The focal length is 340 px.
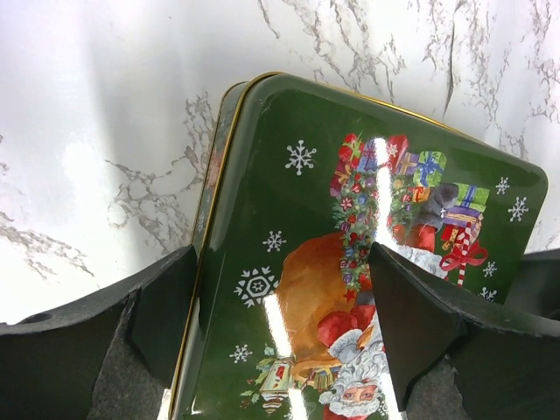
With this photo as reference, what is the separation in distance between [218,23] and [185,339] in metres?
0.141

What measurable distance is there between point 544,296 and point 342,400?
0.150 meters

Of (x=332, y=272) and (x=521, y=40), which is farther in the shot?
(x=521, y=40)

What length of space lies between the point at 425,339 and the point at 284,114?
83 millimetres

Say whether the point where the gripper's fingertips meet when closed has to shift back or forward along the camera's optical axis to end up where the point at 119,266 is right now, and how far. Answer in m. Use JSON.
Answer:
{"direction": "forward", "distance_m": 0.028}

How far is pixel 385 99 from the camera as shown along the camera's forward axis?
200mm

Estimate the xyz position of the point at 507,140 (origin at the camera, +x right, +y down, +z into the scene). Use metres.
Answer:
(0.160, -0.051, 0.243)

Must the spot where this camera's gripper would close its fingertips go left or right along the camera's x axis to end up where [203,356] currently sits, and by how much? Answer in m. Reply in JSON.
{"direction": "left", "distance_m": 0.031}

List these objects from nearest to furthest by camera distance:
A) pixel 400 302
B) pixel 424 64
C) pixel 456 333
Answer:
pixel 456 333, pixel 400 302, pixel 424 64

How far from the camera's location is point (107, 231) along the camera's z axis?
17.0 centimetres

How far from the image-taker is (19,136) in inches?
5.76

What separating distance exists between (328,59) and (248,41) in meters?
0.044

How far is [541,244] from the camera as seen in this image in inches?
11.59

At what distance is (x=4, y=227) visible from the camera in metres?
0.155

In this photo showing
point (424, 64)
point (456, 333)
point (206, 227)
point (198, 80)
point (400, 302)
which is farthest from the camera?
point (424, 64)

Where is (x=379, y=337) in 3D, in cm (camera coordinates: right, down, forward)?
(4.6, 6.2, 16.7)

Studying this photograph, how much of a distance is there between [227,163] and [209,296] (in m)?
0.051

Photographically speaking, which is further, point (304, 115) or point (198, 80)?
point (198, 80)

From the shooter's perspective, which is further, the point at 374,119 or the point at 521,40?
the point at 521,40

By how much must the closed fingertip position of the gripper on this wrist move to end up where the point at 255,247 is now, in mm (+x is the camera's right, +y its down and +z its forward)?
(-10, -5, -19)

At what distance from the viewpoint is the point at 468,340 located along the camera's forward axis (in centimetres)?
6.9

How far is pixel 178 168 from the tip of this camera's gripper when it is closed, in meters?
0.070

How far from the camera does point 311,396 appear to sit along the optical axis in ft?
0.529

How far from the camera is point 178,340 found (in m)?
0.124

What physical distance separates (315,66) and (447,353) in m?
0.151

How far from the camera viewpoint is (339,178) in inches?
5.31

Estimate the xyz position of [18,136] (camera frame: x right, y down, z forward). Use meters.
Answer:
(-0.115, -0.032, 0.146)
